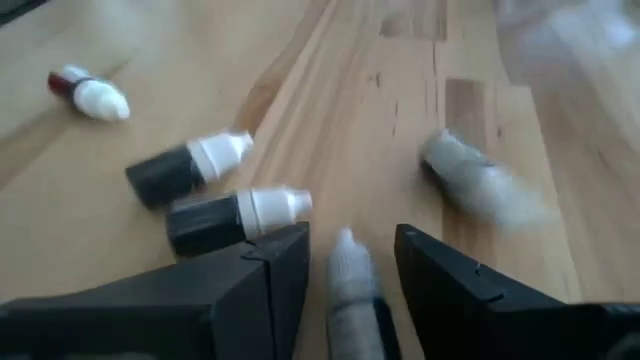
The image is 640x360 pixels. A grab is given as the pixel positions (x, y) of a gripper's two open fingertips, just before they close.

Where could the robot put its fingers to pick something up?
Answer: [[60, 126], [125, 85]]

